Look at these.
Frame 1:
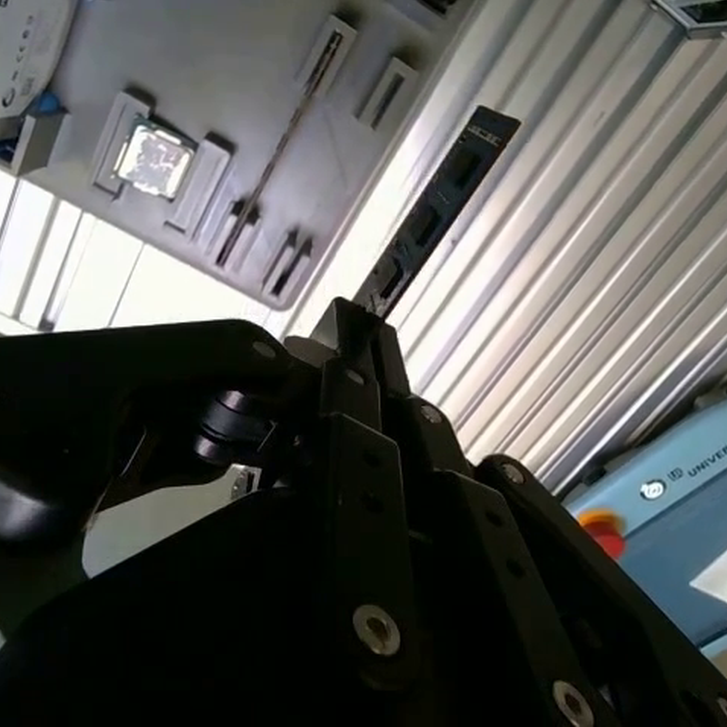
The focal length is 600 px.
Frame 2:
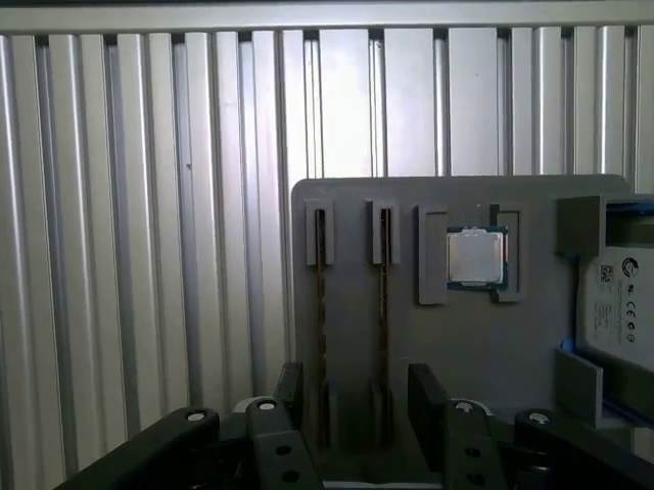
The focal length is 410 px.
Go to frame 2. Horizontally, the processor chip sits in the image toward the right.
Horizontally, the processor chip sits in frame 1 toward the left.
